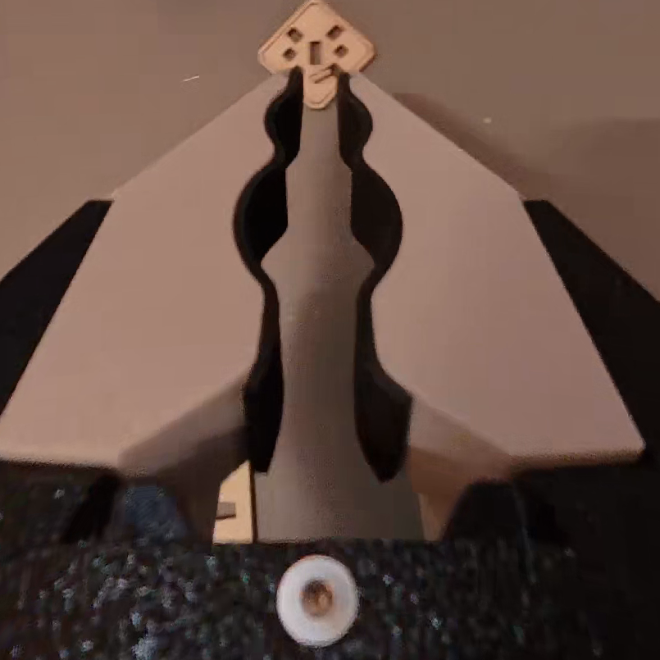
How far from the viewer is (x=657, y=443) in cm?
7.1

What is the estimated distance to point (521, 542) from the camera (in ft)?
0.213

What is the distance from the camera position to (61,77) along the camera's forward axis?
184 millimetres

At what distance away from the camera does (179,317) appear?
0.081 metres

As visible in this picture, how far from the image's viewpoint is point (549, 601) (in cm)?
5.8

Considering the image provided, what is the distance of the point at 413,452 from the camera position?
0.078 metres

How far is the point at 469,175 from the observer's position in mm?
100
